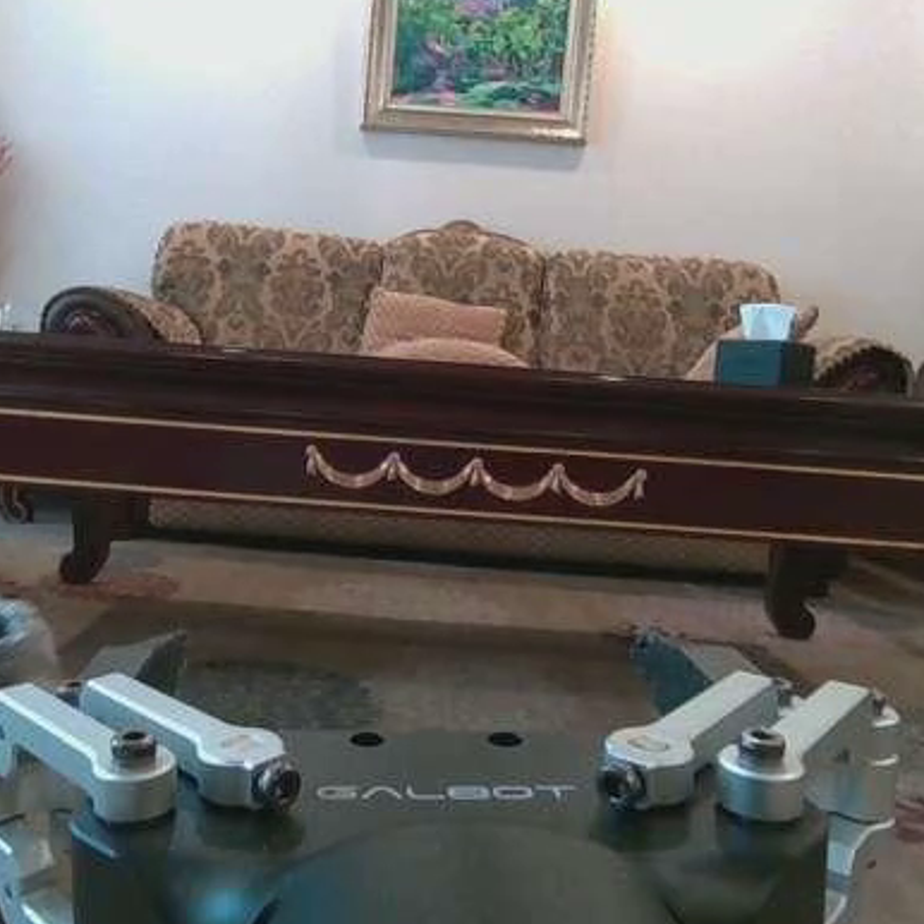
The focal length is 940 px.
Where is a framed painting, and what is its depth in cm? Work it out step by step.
Pixel: (482, 32)
Edges: (372, 33), (592, 49)
Size in the image = √((592 − 372)² + (49 − 33)²) = 221 px
Physical size ≈ 77.9 cm
Depth = focal length × physical size ÷ size in the image = 940 × 77.9 ÷ 221 = 331.3 cm
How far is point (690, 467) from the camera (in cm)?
125.3
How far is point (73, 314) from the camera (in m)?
2.48
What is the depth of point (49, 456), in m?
1.28
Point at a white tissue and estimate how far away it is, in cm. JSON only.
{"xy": [764, 321], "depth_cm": 161.7}
